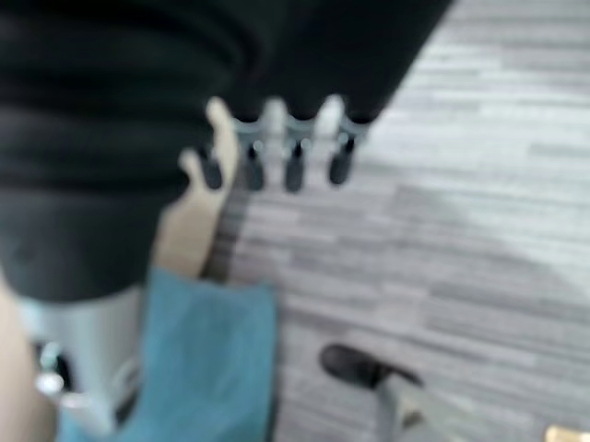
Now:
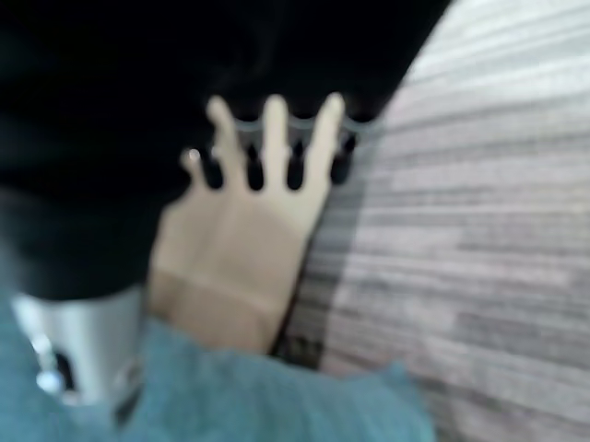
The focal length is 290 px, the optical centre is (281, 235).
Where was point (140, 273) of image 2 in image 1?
on the gripper
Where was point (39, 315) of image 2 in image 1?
moved
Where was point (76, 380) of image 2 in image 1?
on the gripper
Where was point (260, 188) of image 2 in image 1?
on the gripper
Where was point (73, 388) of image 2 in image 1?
on the gripper
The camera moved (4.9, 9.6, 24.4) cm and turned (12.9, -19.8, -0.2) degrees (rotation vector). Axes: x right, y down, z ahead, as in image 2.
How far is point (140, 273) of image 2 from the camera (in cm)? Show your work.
Match in image 1: it moves with the camera, so can't triangulate
Depth by eye ≈ 9.8 cm
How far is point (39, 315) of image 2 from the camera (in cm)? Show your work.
Match in image 1: it moved, so can't triangulate
Depth by eye ≈ 7.9 cm
